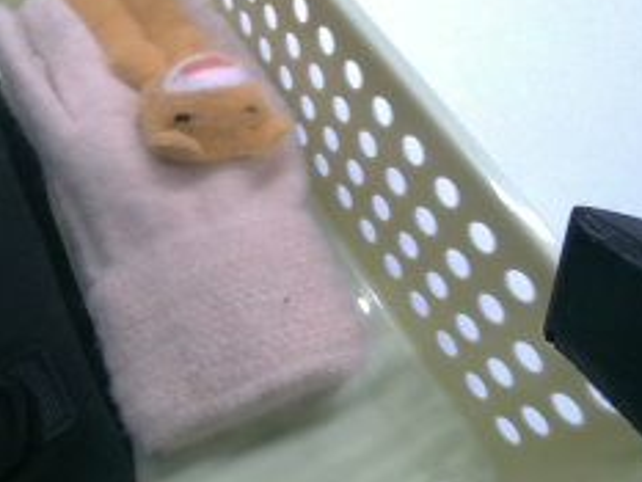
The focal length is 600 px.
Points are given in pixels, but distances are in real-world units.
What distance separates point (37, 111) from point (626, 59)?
0.26 m

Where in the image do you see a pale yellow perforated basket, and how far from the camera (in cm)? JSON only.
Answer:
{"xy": [417, 172], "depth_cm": 17.4}

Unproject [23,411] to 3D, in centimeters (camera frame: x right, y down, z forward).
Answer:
(-7.8, 4.5, 14.7)

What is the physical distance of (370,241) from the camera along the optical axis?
0.693 feet

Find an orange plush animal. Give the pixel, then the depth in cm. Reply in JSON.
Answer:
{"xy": [191, 100], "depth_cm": 17.1}

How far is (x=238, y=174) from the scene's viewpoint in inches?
7.20

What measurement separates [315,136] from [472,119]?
0.279ft

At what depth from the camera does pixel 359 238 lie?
21.6 cm

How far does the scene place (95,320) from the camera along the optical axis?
172 mm

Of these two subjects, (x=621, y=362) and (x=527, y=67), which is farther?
(x=527, y=67)

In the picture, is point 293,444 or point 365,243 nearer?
point 293,444

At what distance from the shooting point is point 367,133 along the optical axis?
0.19m

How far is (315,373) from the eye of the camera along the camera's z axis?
0.543 ft

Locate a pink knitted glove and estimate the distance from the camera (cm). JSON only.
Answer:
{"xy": [197, 254], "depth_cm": 17.0}

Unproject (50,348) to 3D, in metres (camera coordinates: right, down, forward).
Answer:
(-0.075, 0.030, 0.157)

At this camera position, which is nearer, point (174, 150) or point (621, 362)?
point (621, 362)

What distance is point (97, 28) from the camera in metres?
0.22

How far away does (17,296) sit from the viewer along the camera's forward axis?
16.3 cm

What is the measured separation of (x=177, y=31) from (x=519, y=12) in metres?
0.17

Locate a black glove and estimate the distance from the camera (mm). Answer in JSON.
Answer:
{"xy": [31, 293], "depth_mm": 165}

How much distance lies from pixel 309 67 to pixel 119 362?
0.11 m
